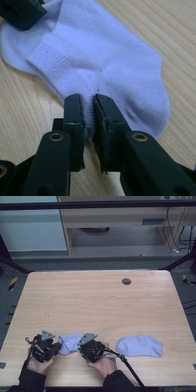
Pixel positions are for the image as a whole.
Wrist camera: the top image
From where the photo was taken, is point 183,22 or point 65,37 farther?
point 183,22

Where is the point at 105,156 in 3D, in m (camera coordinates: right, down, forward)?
(0.003, 0.024, 0.075)

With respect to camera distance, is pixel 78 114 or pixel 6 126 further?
pixel 6 126

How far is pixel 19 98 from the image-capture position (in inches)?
4.40

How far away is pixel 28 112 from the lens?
0.109 metres

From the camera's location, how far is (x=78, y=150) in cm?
7.3

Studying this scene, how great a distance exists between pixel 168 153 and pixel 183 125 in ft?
0.074

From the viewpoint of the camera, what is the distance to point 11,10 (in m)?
0.115

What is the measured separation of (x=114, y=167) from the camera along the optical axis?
3.02 inches

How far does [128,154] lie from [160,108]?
3.7cm

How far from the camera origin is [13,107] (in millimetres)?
108

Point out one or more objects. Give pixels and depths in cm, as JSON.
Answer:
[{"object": "sock", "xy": [103, 52], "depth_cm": 10.6}]

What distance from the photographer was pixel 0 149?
0.315 feet

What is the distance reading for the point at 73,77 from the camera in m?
0.094

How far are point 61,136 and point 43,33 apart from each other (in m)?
0.091

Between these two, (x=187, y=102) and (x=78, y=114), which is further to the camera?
(x=187, y=102)

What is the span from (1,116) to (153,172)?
9.3 cm

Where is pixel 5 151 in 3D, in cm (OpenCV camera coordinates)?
(-5.4, 3.1, 9.6)
